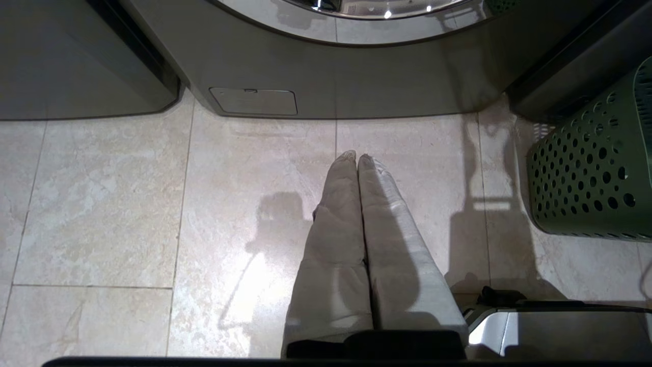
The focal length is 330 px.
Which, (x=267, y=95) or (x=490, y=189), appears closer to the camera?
(x=267, y=95)

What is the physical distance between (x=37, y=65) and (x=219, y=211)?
393 mm

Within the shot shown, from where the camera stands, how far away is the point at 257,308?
0.689 metres

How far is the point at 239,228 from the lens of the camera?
2.363 feet

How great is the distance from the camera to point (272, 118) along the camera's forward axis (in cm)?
76.9

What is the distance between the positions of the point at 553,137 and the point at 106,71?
0.830 metres

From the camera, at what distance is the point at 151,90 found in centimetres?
67.4

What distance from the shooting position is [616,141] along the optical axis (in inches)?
18.79

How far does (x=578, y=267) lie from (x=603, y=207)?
0.266m

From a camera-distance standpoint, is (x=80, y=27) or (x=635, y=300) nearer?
(x=80, y=27)

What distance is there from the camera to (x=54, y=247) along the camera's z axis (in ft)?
2.341

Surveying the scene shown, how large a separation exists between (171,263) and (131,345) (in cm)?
17.9

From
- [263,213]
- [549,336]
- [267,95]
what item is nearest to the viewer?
[549,336]

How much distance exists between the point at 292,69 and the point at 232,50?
10.0 cm

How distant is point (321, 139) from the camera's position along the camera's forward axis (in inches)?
30.04

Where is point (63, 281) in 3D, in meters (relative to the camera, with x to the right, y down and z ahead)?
(-0.556, 0.204, 0.705)

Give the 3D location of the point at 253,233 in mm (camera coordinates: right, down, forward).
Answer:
(-155, 104, 719)

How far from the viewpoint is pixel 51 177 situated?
0.735m

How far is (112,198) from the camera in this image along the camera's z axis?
2.386ft

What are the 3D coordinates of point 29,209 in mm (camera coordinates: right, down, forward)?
(-643, 55, 724)

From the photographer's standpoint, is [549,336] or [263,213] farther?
[263,213]

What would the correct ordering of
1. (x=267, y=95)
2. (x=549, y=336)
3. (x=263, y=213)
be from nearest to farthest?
(x=549, y=336) < (x=267, y=95) < (x=263, y=213)
